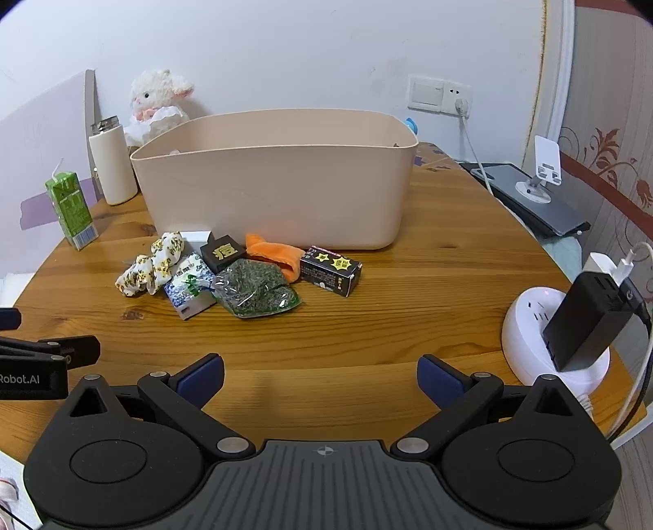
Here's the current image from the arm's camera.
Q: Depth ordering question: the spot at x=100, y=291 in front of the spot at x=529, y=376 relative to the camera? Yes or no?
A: no
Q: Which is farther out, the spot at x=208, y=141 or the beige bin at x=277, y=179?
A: Farther: the spot at x=208, y=141
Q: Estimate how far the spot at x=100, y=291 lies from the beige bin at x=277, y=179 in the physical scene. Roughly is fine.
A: Best guess: 9 in.
